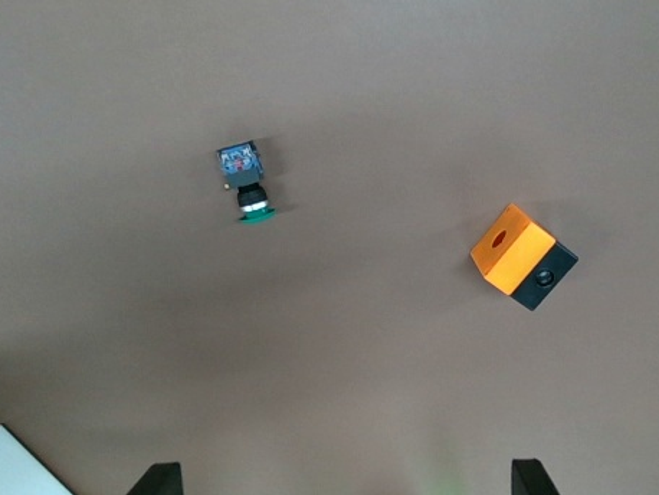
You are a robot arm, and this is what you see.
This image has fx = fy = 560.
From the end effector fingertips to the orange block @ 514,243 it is 16.0in.
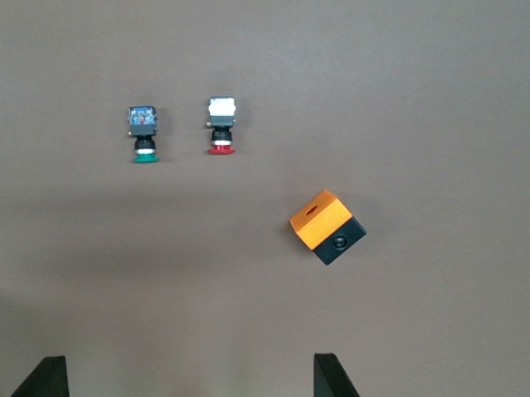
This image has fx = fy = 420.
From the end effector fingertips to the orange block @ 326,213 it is 16.7in.
